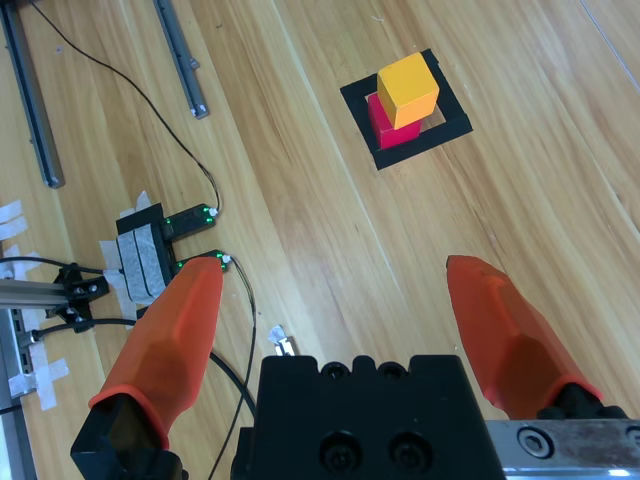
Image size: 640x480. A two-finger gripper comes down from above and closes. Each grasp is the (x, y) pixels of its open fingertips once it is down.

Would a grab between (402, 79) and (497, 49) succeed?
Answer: No

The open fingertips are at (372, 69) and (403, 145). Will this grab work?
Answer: Yes

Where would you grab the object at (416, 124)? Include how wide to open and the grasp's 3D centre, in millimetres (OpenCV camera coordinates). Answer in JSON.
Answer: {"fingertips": [[400, 56], [402, 144]], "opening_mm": 87, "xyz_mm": [74, -135, 355]}

